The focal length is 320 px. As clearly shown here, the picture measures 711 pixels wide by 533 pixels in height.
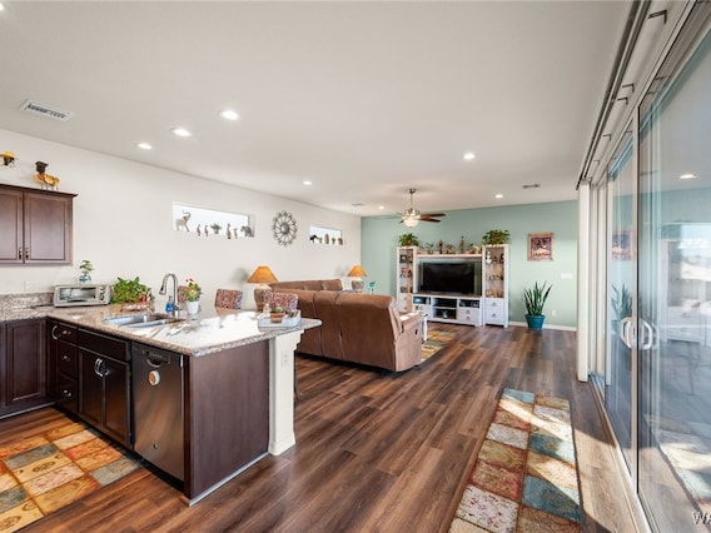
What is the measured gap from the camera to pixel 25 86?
2.50 meters

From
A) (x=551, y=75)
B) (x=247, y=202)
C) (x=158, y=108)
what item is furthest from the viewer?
(x=247, y=202)

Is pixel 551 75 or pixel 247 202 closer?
pixel 551 75

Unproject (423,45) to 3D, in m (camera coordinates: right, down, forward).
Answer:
(0.42, -1.36, 1.95)

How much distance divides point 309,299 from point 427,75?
2.96m

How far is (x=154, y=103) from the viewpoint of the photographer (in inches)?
107

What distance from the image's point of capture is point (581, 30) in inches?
71.0

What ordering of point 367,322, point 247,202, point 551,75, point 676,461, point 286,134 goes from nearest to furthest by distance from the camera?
point 676,461 → point 551,75 → point 286,134 → point 367,322 → point 247,202

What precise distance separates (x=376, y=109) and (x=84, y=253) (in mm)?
3765

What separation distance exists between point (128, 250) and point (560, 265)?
778cm

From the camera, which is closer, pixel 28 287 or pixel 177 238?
pixel 28 287

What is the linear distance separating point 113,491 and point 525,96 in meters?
4.01

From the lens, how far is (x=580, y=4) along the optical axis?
162 centimetres

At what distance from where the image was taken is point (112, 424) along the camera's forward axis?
2.44 meters

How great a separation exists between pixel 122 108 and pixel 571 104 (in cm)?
384

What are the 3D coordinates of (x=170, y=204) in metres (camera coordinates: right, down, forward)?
(-2.69, -0.91, 4.73)

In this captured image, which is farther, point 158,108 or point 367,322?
point 367,322

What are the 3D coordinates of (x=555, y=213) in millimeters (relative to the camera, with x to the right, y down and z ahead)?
(4304, -1144, 6791)

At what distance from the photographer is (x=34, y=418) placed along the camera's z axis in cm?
298

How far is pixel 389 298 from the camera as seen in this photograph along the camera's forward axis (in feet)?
12.6

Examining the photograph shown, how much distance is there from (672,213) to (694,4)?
0.84 meters

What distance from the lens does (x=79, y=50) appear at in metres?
2.06

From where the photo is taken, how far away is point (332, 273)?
8.27 meters
